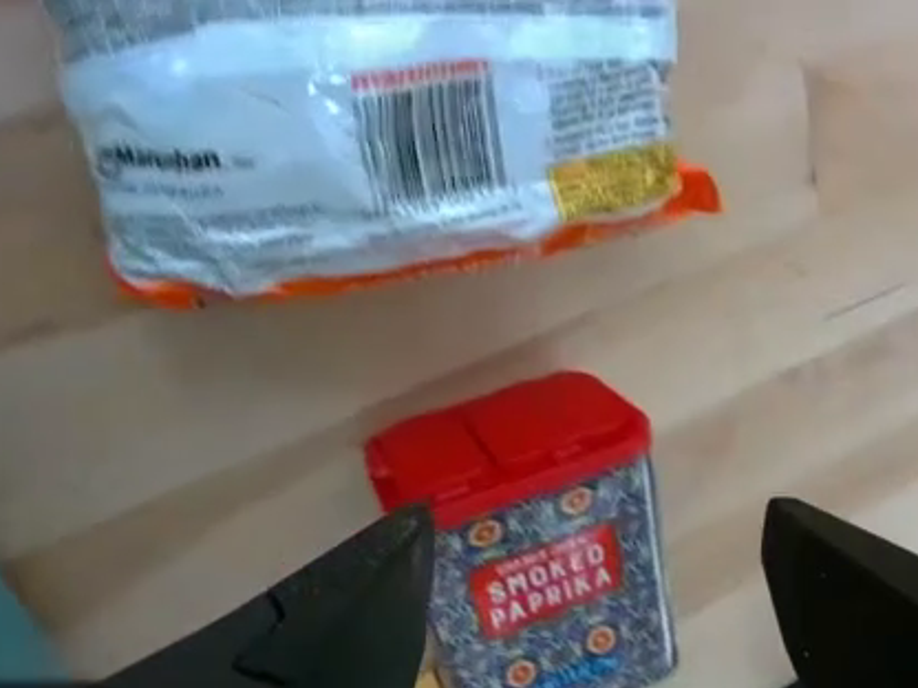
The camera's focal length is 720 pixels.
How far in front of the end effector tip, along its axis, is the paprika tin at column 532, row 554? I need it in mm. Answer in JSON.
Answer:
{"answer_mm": 51}
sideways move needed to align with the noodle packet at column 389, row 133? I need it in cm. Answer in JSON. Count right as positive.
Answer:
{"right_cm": -3.8}
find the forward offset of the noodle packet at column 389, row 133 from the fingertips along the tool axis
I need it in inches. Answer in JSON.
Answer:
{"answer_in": 1.7}
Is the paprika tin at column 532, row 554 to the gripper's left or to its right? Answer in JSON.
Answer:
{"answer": "left"}
